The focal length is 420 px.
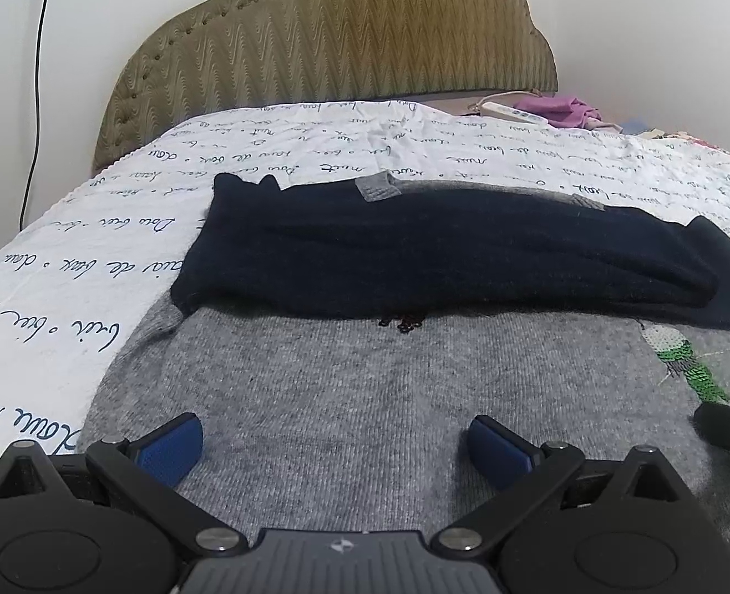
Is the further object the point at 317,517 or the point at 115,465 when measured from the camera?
the point at 317,517

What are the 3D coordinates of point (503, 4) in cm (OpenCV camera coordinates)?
(59.0, -121.5, 132.5)

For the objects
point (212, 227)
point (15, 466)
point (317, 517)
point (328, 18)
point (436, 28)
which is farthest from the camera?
point (436, 28)

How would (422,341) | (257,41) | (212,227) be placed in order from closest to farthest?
1. (422,341)
2. (212,227)
3. (257,41)

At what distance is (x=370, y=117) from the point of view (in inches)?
24.20

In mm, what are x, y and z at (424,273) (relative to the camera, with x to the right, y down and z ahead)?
(29, -12, 205)

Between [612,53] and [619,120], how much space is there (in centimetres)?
66.5

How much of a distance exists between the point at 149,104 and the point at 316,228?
719 millimetres

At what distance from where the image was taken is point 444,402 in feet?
0.492

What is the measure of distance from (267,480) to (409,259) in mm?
134

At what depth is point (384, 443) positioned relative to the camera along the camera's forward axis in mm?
134

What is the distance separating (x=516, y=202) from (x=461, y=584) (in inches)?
10.03

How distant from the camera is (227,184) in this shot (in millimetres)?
278

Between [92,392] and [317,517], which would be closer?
[317,517]

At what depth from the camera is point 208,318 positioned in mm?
182

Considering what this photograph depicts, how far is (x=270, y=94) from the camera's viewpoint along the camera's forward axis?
89.1 cm

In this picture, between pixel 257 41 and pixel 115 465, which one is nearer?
pixel 115 465

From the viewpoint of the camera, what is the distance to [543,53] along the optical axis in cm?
166.4

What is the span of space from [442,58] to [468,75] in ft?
0.571

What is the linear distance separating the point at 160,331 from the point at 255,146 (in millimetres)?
384

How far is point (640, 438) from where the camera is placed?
5.14 inches

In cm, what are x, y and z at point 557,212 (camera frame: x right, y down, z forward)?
(12.9, -5.7, 25.2)

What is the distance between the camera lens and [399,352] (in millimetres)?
173
